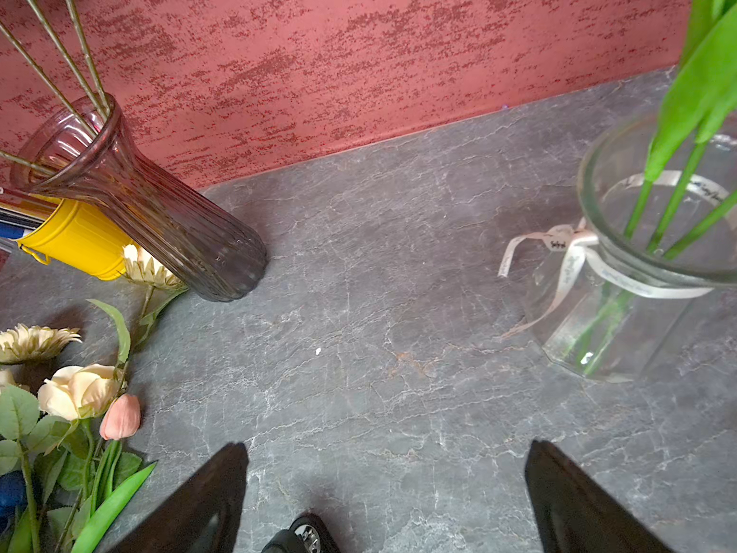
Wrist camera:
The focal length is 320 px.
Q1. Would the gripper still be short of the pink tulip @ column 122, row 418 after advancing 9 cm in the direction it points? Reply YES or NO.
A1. YES

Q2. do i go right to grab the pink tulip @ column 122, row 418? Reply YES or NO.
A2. NO

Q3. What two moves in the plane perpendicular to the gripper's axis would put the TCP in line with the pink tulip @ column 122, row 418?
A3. left 28.9 cm, then down 19.9 cm

